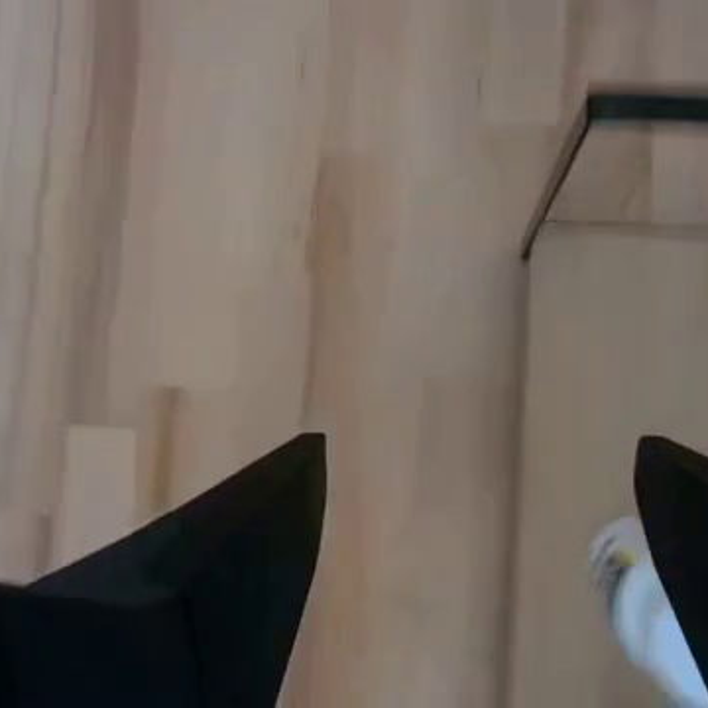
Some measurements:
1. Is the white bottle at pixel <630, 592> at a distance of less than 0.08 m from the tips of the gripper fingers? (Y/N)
N
